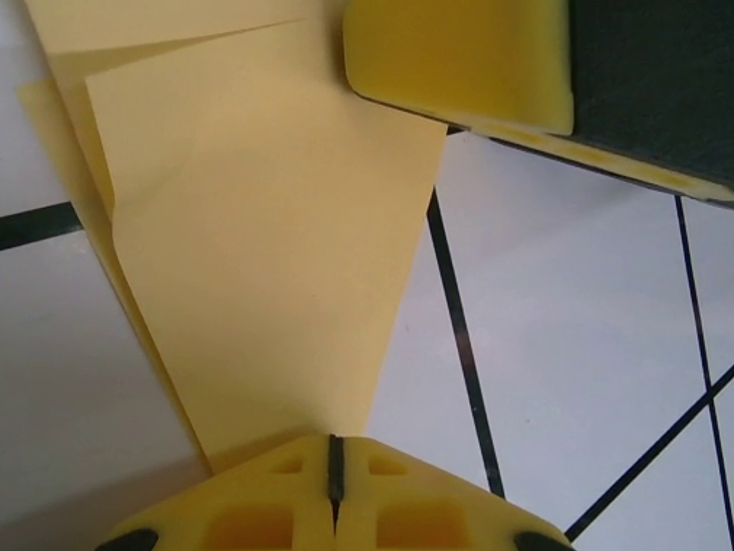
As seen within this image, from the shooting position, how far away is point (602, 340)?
0.151 metres

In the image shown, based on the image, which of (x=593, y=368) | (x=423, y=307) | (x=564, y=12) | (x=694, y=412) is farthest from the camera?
(x=694, y=412)

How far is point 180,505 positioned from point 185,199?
0.041 m

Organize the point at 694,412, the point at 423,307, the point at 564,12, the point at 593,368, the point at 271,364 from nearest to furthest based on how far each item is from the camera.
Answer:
1. the point at 564,12
2. the point at 271,364
3. the point at 423,307
4. the point at 593,368
5. the point at 694,412

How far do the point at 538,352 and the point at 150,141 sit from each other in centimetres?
9.6

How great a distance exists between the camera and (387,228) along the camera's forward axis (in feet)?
0.347

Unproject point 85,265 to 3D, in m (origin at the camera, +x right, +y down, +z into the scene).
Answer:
(-0.037, -0.001, 0.074)

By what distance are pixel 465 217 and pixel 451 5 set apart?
49mm

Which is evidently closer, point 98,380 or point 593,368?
point 98,380

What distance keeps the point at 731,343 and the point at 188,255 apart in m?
0.190

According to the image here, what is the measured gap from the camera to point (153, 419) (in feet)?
0.261

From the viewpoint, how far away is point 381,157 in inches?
4.13

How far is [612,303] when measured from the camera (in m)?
0.154

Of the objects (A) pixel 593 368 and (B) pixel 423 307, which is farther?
(A) pixel 593 368

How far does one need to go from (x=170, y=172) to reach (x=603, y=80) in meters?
0.058

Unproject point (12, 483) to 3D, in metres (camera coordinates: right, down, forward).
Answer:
(-0.044, 0.026, 0.069)

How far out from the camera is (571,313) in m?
0.142

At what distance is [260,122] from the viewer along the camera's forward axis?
0.090 meters

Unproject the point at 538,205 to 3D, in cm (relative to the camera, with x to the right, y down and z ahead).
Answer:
(3.9, -1.6, 13.4)

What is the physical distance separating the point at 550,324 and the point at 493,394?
0.96 inches

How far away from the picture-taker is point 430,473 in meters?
0.079

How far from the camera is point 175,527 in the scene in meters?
0.065
